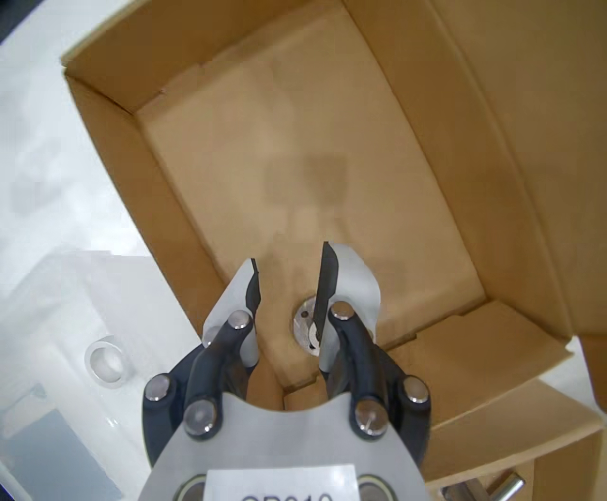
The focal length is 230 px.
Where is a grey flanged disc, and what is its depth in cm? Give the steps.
Location: (304, 329)
Opposite edges: (303, 302), (307, 352)
Apparent size = sqrt((307 - 303)^2 + (352 - 302)^2) = 50 px
Physical size ≈ 4.6 cm
Distance = focal length * physical size / apparent size = 230 * 4.6 / 50 = 21.2 cm
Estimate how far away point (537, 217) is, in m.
0.120
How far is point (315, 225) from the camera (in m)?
0.201
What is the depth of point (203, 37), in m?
0.156
